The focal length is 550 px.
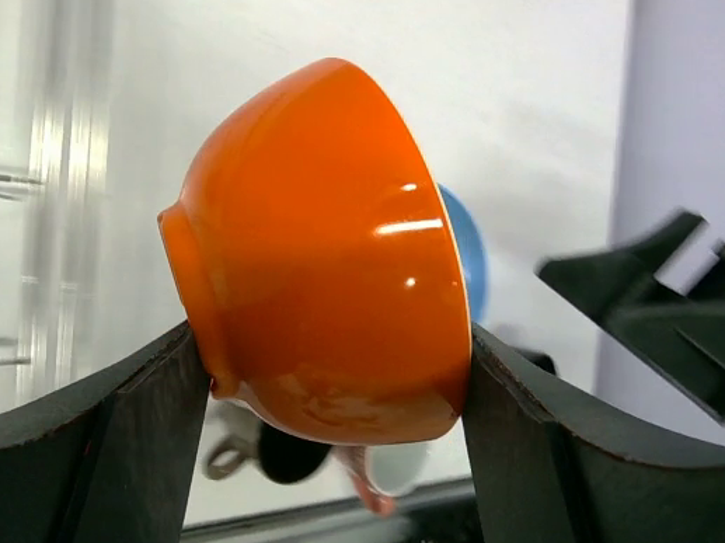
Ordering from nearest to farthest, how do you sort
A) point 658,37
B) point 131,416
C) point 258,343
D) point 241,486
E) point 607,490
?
point 607,490 → point 131,416 → point 258,343 → point 241,486 → point 658,37

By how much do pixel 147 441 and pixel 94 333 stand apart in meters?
0.307

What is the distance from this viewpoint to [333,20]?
0.477 meters

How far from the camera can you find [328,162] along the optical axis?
117 millimetres

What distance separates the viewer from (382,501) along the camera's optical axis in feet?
1.492

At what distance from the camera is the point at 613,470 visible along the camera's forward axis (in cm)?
6.1

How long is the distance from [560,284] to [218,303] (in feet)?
0.975

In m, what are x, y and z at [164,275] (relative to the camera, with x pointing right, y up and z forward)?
(-0.146, -0.003, 0.402)

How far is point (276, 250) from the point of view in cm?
11.5

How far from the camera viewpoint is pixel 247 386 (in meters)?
0.130

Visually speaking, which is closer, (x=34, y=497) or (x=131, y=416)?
(x=34, y=497)

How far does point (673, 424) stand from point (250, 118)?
0.792 meters

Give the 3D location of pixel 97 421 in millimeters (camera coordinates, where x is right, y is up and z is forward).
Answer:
(-42, -23, 85)

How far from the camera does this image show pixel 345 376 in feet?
0.395

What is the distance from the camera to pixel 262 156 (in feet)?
0.393

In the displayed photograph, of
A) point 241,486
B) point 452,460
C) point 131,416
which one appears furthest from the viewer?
point 452,460

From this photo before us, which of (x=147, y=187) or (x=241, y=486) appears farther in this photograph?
(x=241, y=486)

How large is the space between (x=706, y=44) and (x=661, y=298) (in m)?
0.570

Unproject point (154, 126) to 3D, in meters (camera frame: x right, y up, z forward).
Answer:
(-0.150, 0.104, 0.392)

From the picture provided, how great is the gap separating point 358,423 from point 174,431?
0.041 meters

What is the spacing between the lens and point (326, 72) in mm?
129

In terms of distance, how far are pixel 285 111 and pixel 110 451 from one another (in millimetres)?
78

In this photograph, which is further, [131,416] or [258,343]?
[258,343]
